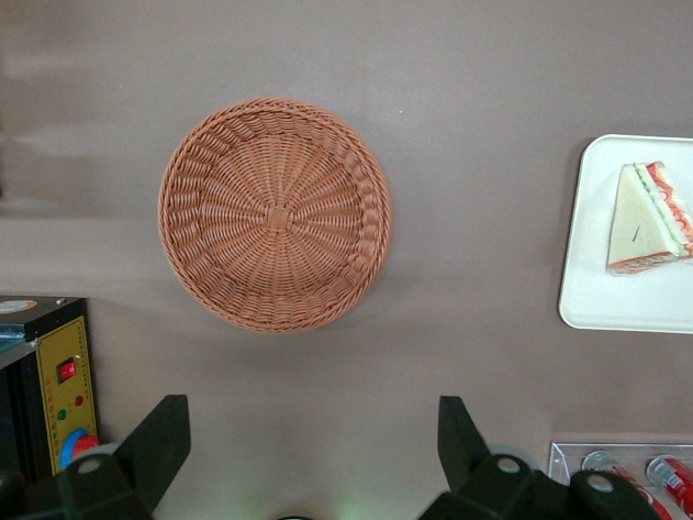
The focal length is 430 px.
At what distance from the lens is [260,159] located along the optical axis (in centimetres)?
55.8

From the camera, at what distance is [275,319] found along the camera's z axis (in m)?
0.567

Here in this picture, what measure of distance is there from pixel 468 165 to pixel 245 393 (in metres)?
0.457

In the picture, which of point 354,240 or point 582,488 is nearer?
point 582,488

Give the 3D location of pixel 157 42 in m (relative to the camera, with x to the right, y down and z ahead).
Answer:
(-0.241, -0.278, 0.546)

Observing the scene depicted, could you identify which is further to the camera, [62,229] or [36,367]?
[62,229]

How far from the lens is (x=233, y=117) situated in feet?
1.685

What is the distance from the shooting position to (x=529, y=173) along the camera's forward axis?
0.568 metres

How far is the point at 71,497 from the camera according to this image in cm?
9.3

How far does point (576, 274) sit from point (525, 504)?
570 millimetres

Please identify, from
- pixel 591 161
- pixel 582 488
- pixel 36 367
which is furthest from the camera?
pixel 591 161

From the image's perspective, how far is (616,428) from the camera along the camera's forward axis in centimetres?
63.6

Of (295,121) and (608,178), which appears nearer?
(295,121)

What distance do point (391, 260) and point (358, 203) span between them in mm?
92

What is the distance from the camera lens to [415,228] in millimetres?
584

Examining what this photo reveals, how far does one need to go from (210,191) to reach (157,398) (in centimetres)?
32.5

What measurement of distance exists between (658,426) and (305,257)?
58.7cm

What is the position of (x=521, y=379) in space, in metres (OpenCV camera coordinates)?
(0.258, 0.177, 0.624)

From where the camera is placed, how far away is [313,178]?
22.08 inches

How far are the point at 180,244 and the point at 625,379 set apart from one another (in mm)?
662

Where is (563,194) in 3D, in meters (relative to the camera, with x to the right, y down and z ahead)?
(0.294, -0.089, 0.572)

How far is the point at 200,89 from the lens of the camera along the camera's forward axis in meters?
0.555

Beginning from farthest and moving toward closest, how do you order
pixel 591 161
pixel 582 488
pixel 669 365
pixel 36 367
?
pixel 669 365, pixel 591 161, pixel 36 367, pixel 582 488
